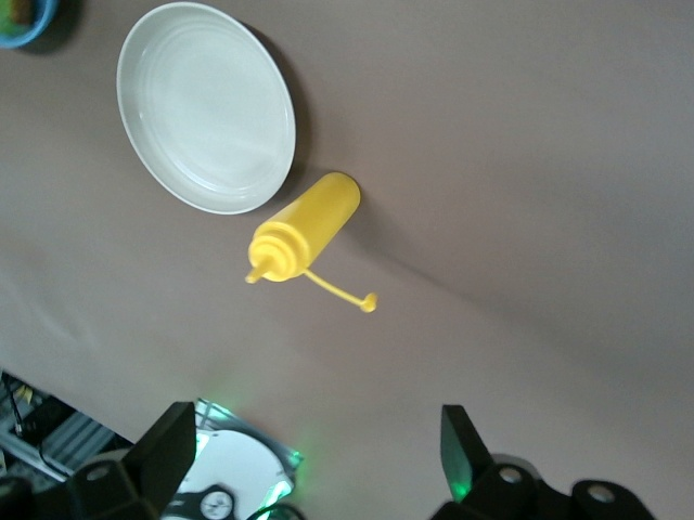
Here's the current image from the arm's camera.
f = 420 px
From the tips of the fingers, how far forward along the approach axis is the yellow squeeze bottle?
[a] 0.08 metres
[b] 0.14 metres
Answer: [b] 0.14 metres
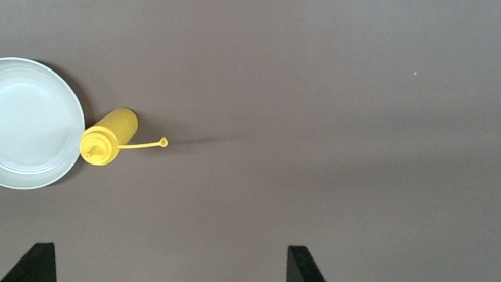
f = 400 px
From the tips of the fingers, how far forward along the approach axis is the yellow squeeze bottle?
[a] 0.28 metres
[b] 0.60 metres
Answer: [a] 0.28 metres
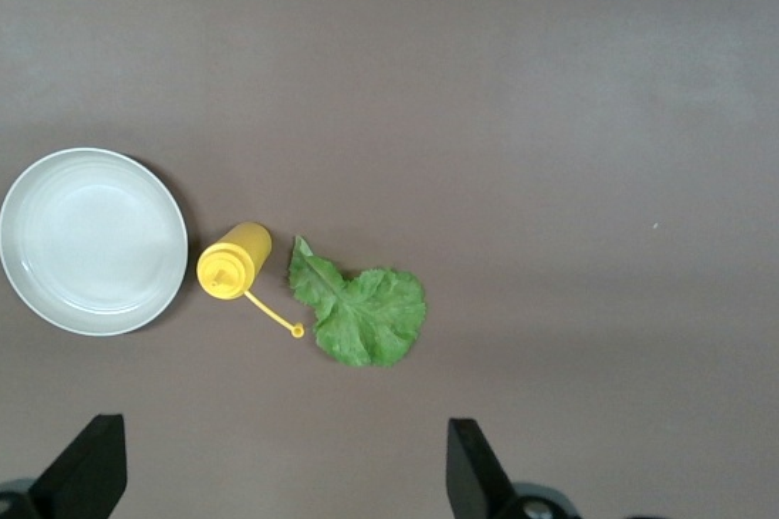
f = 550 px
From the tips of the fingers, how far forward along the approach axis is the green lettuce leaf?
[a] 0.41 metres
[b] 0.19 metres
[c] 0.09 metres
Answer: [a] 0.41 metres
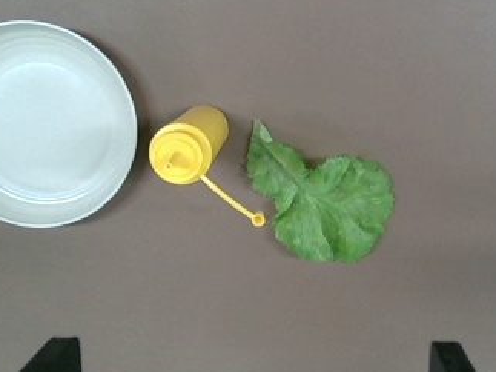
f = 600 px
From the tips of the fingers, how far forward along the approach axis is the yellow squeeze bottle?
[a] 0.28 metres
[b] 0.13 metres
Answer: [a] 0.28 metres
